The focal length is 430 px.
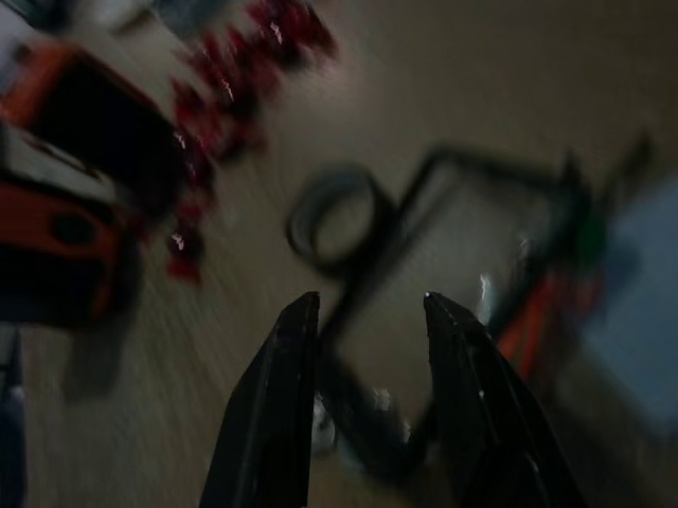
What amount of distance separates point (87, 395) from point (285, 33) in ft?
0.824

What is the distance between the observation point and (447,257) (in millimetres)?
161

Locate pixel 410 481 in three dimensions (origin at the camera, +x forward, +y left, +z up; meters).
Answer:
(0.145, -0.022, -0.076)

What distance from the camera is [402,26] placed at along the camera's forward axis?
23.5 cm

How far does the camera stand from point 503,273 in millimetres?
149

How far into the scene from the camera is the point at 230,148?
266 mm

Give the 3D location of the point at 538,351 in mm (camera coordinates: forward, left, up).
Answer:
(138, -62, -31)

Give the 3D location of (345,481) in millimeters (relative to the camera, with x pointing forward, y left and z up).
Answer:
(156, -1, -82)

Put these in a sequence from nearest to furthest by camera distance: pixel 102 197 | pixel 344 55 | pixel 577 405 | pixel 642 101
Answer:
pixel 577 405, pixel 642 101, pixel 344 55, pixel 102 197

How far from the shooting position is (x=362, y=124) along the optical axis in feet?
0.724

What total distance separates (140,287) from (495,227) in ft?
0.701

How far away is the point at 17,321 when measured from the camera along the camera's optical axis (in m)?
0.248

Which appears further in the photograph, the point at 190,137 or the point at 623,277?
the point at 190,137

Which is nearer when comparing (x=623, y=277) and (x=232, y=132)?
(x=623, y=277)

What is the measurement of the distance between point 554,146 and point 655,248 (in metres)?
0.051

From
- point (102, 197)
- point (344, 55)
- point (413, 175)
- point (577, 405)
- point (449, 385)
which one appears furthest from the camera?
point (102, 197)

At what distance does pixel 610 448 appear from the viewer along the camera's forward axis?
0.122m

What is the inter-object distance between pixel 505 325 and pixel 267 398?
87 mm

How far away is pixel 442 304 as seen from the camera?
10.7cm

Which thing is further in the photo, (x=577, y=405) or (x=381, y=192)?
(x=381, y=192)

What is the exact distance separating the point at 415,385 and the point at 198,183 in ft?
0.629

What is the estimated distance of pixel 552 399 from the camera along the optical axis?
0.133m

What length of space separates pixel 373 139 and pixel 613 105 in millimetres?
100
